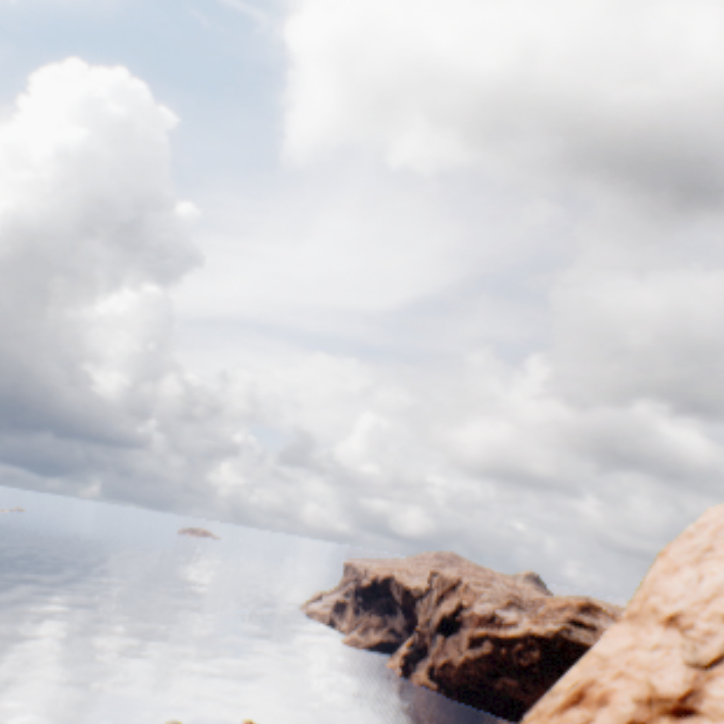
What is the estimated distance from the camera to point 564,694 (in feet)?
164

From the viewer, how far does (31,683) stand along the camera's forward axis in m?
76.8

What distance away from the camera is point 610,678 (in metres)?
48.9

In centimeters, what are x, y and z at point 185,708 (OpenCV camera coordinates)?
(-1891, 3523, 7857)

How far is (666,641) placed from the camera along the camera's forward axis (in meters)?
48.3

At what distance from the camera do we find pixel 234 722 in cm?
7729

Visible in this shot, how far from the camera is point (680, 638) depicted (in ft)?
157

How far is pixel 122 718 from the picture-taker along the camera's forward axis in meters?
71.9

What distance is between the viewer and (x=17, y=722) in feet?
213

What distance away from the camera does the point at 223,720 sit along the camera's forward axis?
253 feet

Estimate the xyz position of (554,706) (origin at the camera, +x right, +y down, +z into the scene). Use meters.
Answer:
(11.25, 20.97, 50.04)
